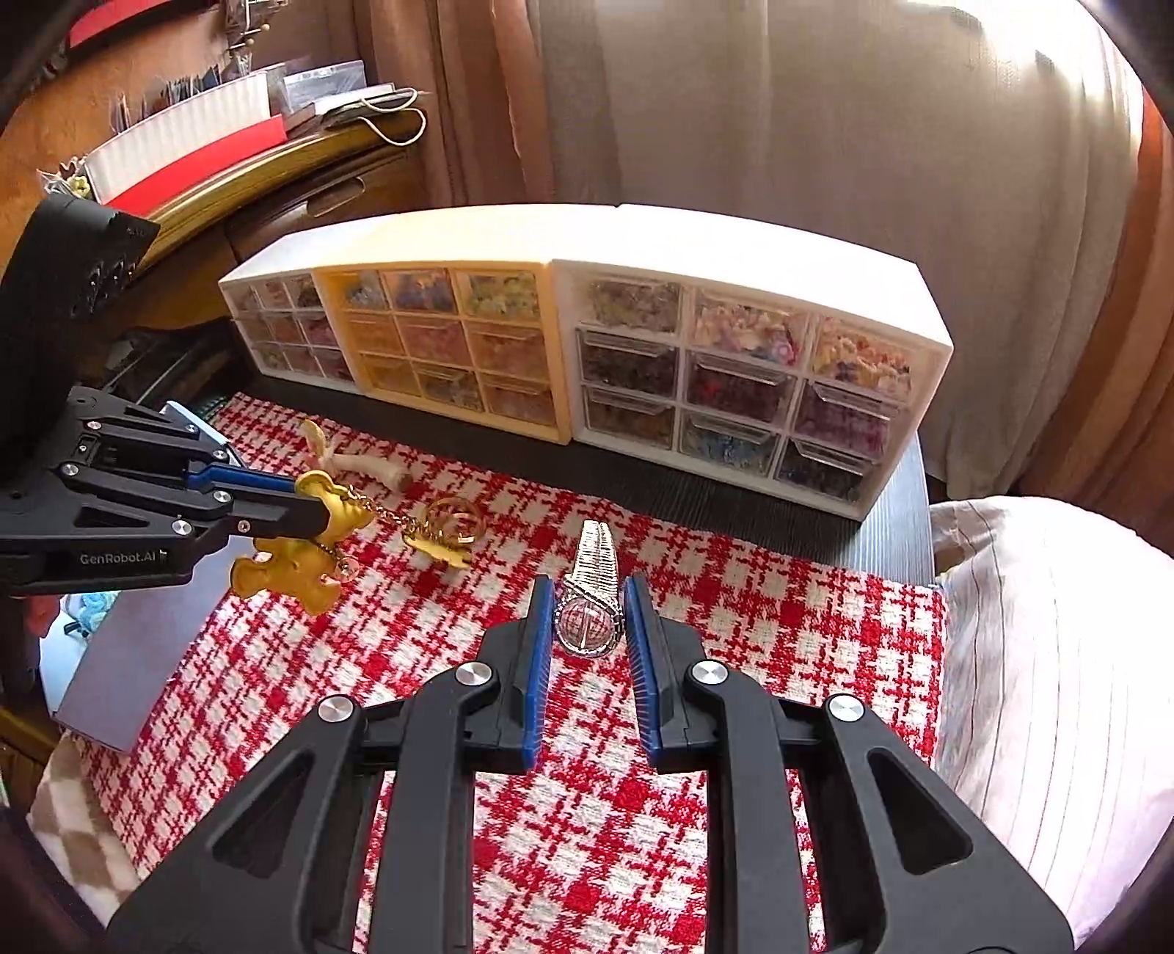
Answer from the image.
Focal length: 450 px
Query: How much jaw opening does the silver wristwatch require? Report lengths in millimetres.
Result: Approx. 15mm
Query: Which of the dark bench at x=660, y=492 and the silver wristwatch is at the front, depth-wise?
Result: The silver wristwatch
